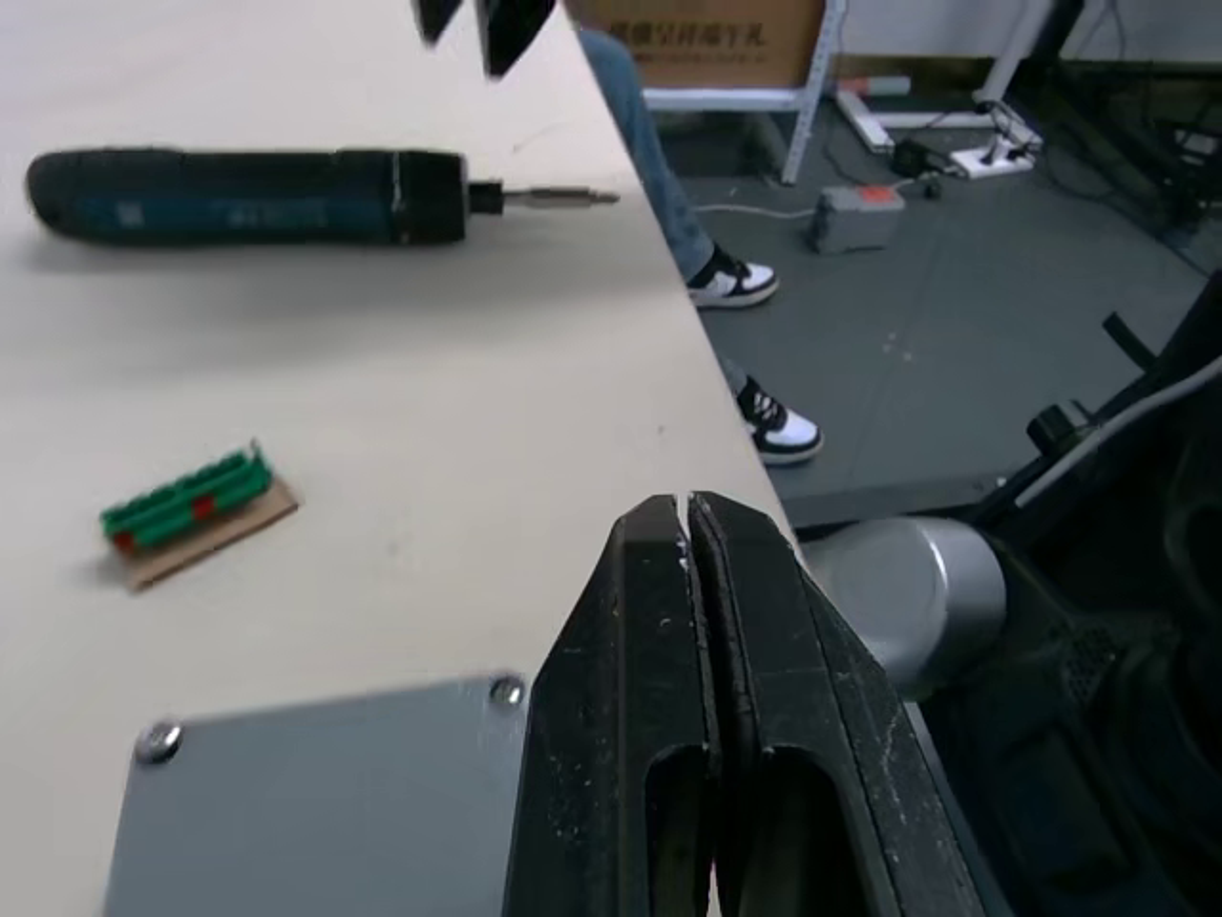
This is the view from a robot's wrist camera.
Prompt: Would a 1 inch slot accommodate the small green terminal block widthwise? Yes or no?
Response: yes

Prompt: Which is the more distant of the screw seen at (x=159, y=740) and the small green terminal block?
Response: small green terminal block

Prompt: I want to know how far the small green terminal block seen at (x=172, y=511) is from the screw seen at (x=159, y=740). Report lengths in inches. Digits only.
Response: 3.8

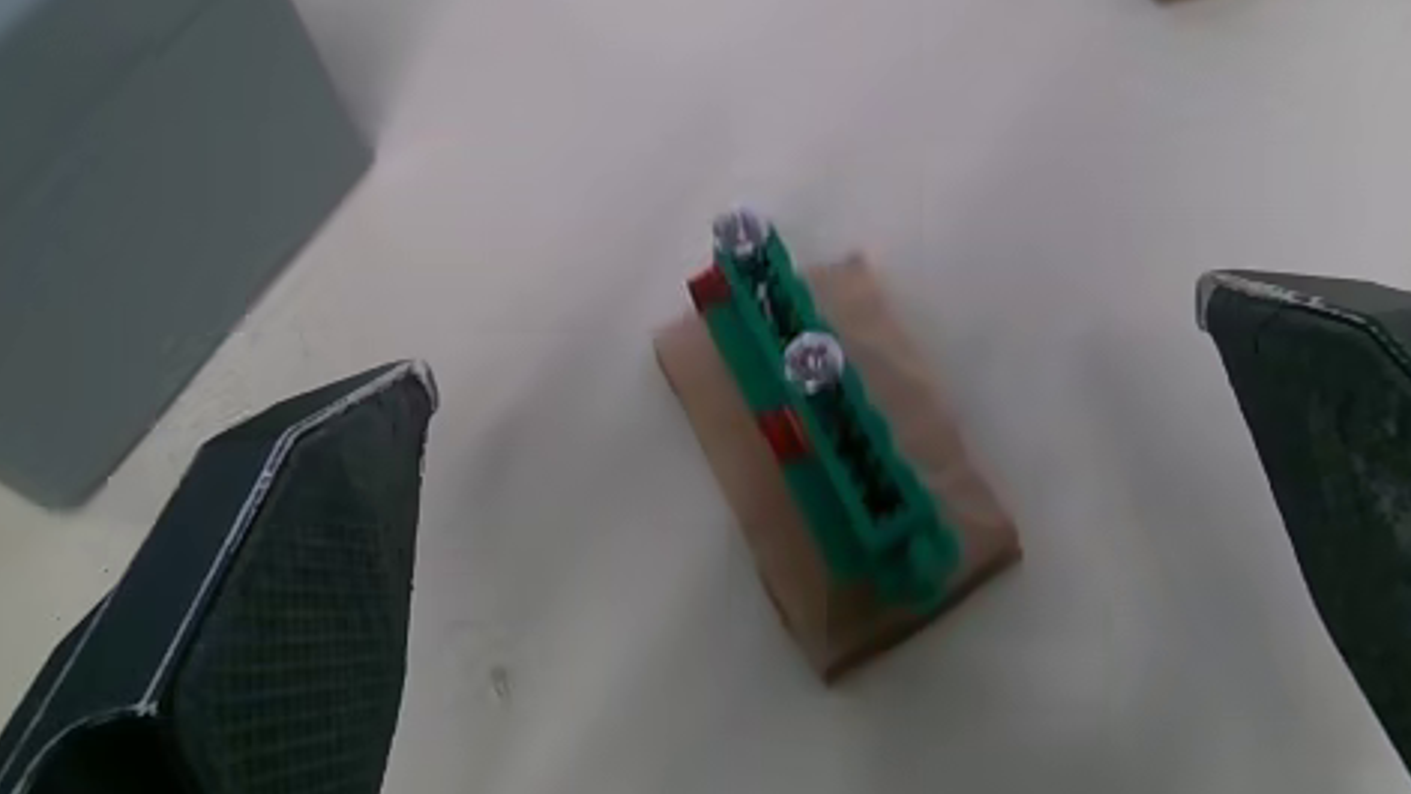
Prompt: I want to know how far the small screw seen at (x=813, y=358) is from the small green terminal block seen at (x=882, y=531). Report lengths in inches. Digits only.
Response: 0.8

